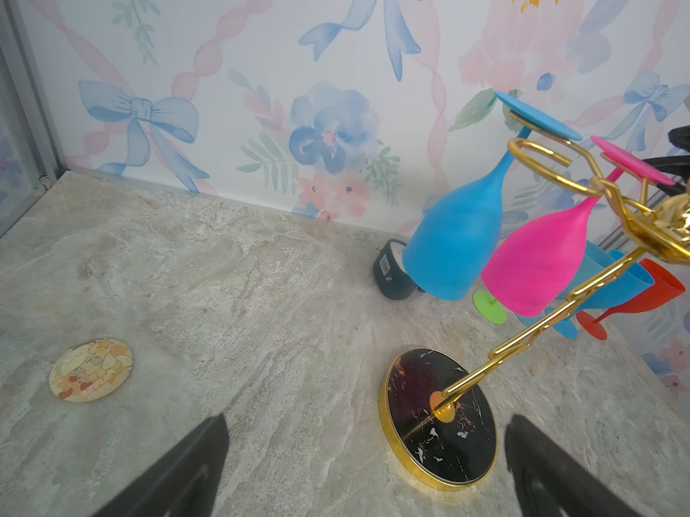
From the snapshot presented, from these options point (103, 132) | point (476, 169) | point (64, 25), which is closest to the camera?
point (64, 25)

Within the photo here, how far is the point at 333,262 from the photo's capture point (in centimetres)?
49.7

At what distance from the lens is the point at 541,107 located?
0.507m

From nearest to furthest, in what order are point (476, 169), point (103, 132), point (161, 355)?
point (161, 355)
point (103, 132)
point (476, 169)

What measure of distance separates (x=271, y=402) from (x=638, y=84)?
776 millimetres

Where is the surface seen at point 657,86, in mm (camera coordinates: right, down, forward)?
(576, -296, 502)

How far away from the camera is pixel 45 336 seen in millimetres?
298

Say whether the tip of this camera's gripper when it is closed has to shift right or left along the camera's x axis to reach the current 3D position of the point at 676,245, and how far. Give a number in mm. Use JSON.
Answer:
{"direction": "right", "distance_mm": 178}

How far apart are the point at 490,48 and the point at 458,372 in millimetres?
462

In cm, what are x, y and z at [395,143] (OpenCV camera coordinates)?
(9.2, -19.3, 52.1)

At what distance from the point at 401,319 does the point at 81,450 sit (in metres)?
0.371

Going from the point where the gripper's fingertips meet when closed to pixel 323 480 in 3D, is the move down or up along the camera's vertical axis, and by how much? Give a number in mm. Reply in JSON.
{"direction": "down", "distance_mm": 149}

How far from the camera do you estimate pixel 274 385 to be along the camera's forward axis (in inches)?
12.95

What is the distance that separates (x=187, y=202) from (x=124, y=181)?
0.327 feet

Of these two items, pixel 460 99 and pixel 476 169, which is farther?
pixel 476 169

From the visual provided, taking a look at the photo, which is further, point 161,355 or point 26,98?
point 26,98

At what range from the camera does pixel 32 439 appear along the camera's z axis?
246mm

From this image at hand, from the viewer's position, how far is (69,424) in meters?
0.258

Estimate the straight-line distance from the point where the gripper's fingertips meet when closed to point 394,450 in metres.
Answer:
0.271

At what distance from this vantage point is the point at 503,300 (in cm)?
31.0

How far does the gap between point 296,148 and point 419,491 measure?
484 mm

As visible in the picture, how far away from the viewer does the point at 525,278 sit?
0.296 meters

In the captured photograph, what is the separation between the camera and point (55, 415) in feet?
0.853

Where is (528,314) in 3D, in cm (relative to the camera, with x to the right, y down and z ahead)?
(20.5, 5.9, 30.8)

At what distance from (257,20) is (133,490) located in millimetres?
475

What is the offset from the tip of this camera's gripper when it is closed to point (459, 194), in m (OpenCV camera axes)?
(0.103, -0.110, 0.177)

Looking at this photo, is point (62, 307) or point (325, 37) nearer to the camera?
point (62, 307)
